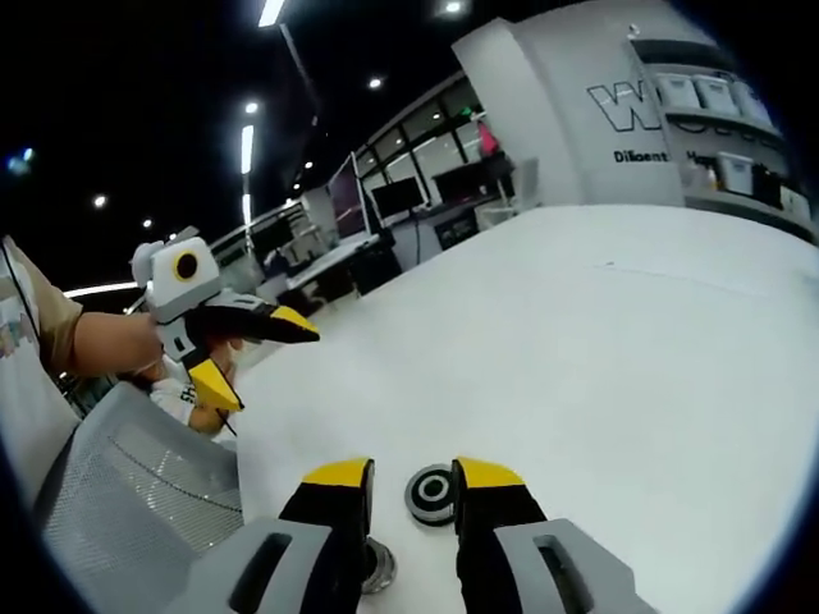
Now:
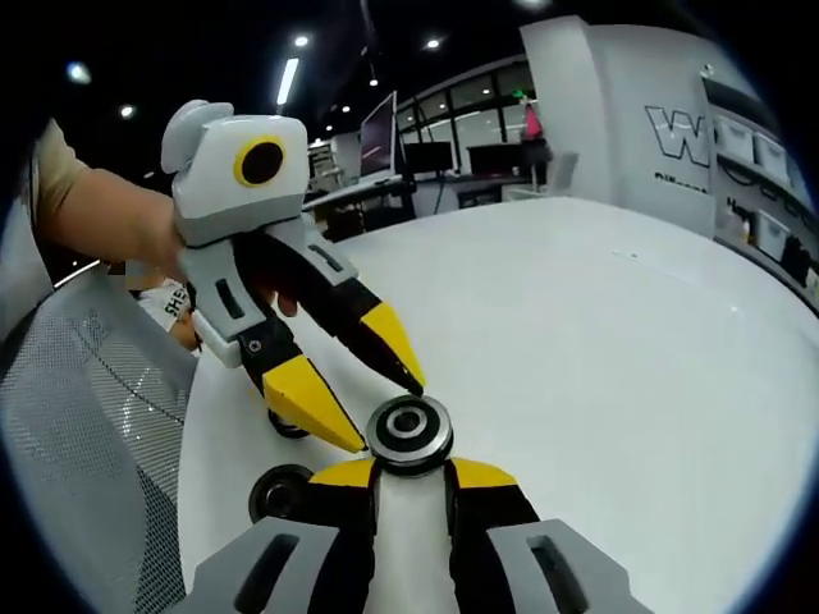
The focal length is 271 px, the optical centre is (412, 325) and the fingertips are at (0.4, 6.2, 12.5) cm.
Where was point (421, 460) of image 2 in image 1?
[445, 516]
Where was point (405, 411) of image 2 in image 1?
[432, 479]
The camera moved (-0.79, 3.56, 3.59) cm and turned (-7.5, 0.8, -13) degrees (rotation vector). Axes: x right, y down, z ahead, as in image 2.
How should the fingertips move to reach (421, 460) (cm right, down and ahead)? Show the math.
Same point in image 1: (445, 516)
Lens distortion: too large to triangulate
Depth ~ 11.1 cm
Right of the camera ~ 0.4 cm
Down from the camera ~ 6.0 cm
Offset = (right, down, depth) - fingertips = (0.4, 6.0, 11.1) - (0.4, 6.2, 12.5) = (0.0, -0.2, -1.4) cm
Would the fingertips close on that exact spot? yes
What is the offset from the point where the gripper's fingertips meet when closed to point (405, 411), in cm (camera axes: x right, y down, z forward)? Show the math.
Same point in image 1: (432, 479)
Lens distortion: too large to triangulate
Depth ~ 13.2 cm
Right of the camera = (x - centre x) * depth / focal length = (405 - 412) * 13.2 / 271 = -0.3 cm
Down from the camera = (y - centre y) * depth / focal length = (411 - 325) * 13.2 / 271 = 4.2 cm
Offset = (right, down, depth) - fingertips = (-0.3, 4.2, 13.2) - (0.4, 6.2, 12.5) = (-0.7, -2.0, 0.7) cm
Would the fingertips close on that exact spot? no
